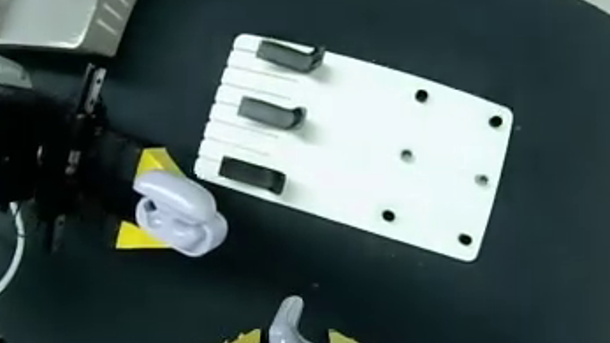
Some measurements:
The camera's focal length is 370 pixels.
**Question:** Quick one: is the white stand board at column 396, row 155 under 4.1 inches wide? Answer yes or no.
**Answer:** no

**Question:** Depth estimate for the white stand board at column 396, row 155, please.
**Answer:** Looks like 34.4 centimeters.

